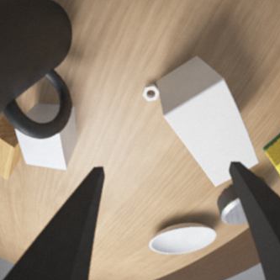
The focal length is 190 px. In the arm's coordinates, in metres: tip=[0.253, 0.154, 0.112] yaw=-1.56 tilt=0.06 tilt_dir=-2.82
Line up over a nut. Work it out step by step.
Nut: at (150, 96)
Where the gripper would land: (156, 95)
Offset right in the image ≈ -0.005 m
Offset up in the image ≈ 0.001 m
Image right, in the arm's axes = (cos(yaw), sin(yaw)) = (cos(-1.56), sin(-1.56)) = (0.011, -1.000)
Image up, in the arm's axes = (-sin(yaw), cos(yaw)) = (1.000, 0.011)
Move = offset right × image right + offset up × image up = -0.005 × (0.011, -1.000) + 0.001 × (1.000, 0.011) = (0.001, 0.005) m
Target = tip + move = (0.253, 0.154) + (0.001, 0.005) = (0.254, 0.159) m
Length of the move = √(0.001² + 0.005²) = 0.005 m
Already lined up (within 0.02 m)? 0.005 < 0.02, so yes
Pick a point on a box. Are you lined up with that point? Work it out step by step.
Box: at (206, 118)
Where the gripper would land: (156, 95)
Offset right in the image ≈ 0.027 m
Offset up in the image ≈ 0.013 m (measured parallel to the ground, though from here the point appears below the landing spot)
Image right, in the arm's axes = (cos(yaw), sin(yaw)) = (cos(-1.56), sin(-1.56)) = (0.011, -1.000)
Image up, in the arm's axes = (-sin(yaw), cos(yaw)) = (1.000, 0.011)
Move = offset right × image right + offset up × image up = 0.027 × (0.011, -1.000) + 0.013 × (1.000, 0.011) = (0.013, -0.027) m
Target = tip + move = (0.253, 0.154) + (0.013, -0.027) = (0.266, 0.127) m
Length of the move = √(0.013² + (-0.027)²) = 0.030 m
Lined up (within 0.02 m)? 0.030 ≥ 0.02, so no
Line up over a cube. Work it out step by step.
Cube: at (52, 147)
Where the gripper would land: (156, 95)
Offset right in the image ≈ -0.092 m
Offset up in the image ≈ -0.024 m
Image right, in the arm's axes = (cos(yaw), sin(yaw)) = (cos(-1.56), sin(-1.56)) = (0.011, -1.000)
Image up, in the arm's axes = (-sin(yaw), cos(yaw)) = (1.000, 0.011)
Move = offset right × image right + offset up × image up = -0.092 × (0.011, -1.000) + (-0.024) × (1.000, 0.011) = (-0.025, 0.092) m
Target = tip + move = (0.253, 0.154) + (-0.025, 0.092) = (0.228, 0.246) m
Length of the move = √((-0.025)² + 0.092²) = 0.095 m
Already lined up (within 0.02 m)? 0.095 ≥ 0.02, so no
